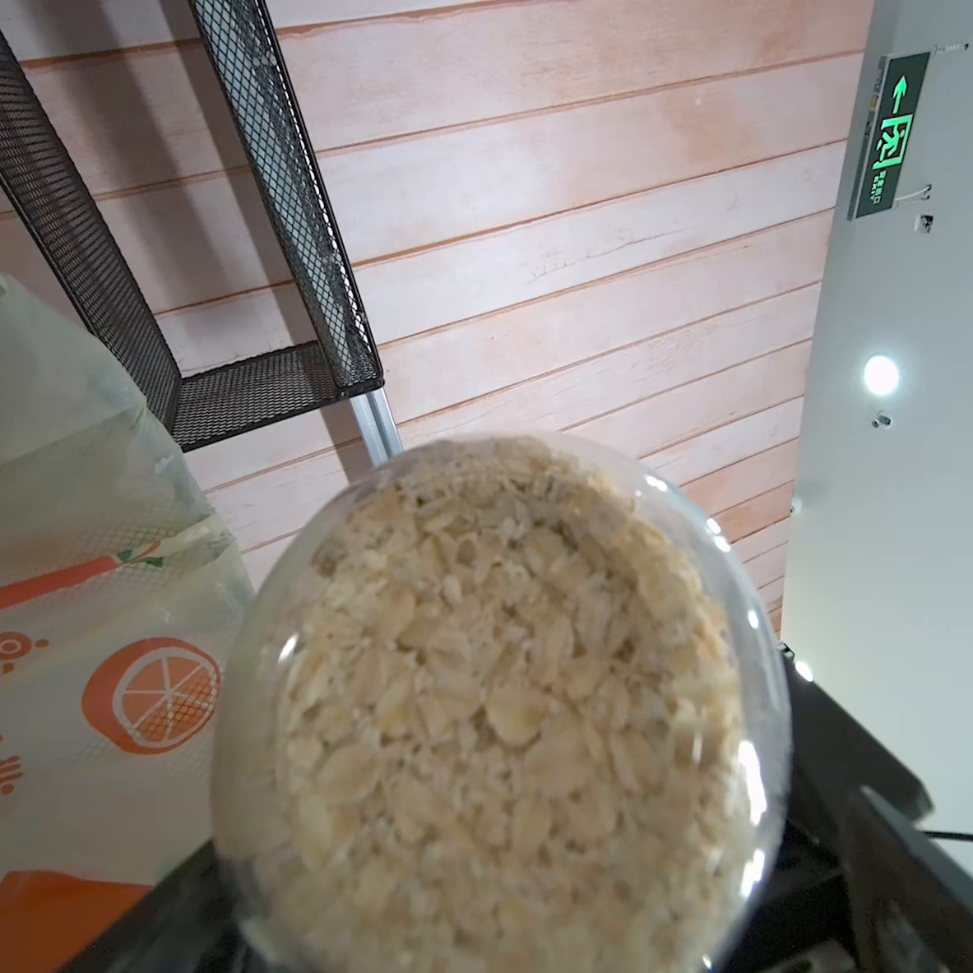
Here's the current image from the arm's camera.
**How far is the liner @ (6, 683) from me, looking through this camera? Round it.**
Somewhere near 0.22 m.

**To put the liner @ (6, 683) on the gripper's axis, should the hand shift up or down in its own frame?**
Go down.

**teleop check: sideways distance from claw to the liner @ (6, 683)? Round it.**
Should be 0.23 m left.

